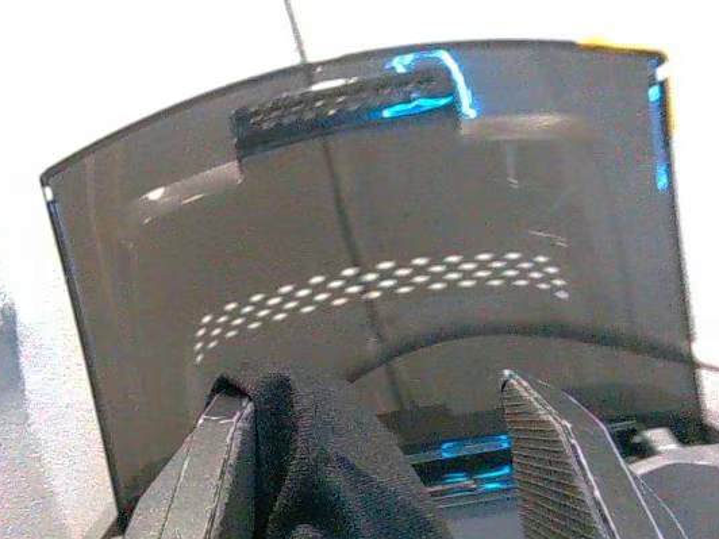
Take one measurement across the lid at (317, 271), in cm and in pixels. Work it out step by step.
Real span ≈ 40.9 cm
Opposite edges: (76, 307), (675, 218)
Apparent span = √((675 - 76)² + (307 - 218)²) = 606 px
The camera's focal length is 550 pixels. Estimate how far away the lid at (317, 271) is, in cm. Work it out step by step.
Depth = focal length · real span / apparent span = 550 · 40.9 / 606 = 37.1 cm
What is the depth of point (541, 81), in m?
0.347
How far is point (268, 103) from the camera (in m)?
0.348
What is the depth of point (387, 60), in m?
0.344
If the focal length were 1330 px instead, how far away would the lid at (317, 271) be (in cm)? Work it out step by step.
Depth = focal length · real span / apparent span = 1330 · 40.9 / 606 = 89.8 cm
